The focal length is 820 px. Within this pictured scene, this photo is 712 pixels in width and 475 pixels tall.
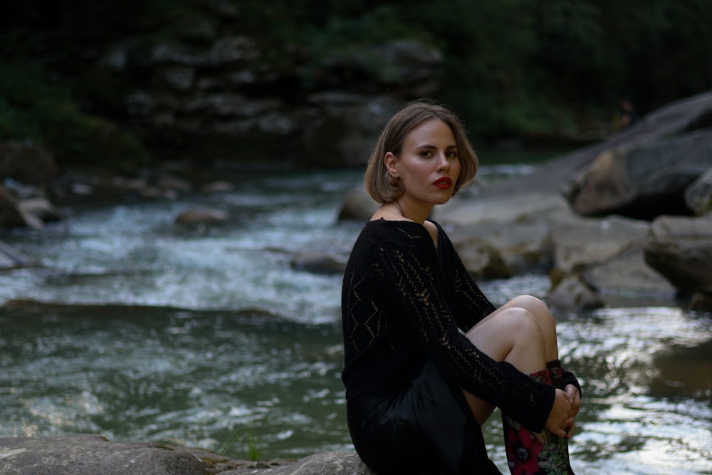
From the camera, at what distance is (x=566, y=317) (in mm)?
5523

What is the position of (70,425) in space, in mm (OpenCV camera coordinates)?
(-1313, 866, 3781)

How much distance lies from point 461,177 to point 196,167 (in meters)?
14.5

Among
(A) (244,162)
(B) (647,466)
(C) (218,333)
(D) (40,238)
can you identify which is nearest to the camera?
(B) (647,466)

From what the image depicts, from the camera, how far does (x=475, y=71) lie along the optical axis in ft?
80.9

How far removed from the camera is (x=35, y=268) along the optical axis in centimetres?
724

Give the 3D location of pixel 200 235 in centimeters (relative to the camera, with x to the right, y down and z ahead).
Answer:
(-173, -2, 915)

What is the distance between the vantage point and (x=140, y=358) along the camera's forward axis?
4.77 metres

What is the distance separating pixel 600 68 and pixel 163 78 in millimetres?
18222

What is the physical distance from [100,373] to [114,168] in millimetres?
10855

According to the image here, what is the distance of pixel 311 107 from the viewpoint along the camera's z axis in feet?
58.6

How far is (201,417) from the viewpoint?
387cm

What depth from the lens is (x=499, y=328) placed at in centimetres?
232

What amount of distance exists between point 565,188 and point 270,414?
6046 mm

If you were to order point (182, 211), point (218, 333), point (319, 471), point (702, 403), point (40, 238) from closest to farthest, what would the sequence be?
point (319, 471) → point (702, 403) → point (218, 333) → point (40, 238) → point (182, 211)

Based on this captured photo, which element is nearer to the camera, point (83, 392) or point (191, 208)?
point (83, 392)

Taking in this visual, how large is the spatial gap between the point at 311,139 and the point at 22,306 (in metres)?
11.9

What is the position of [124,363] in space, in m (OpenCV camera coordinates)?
(-1.31, 0.72, 4.66)

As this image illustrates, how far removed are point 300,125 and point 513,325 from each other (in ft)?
50.8

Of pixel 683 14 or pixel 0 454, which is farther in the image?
pixel 683 14

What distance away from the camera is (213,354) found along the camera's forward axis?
4.88 metres

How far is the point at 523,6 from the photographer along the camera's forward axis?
28062 millimetres
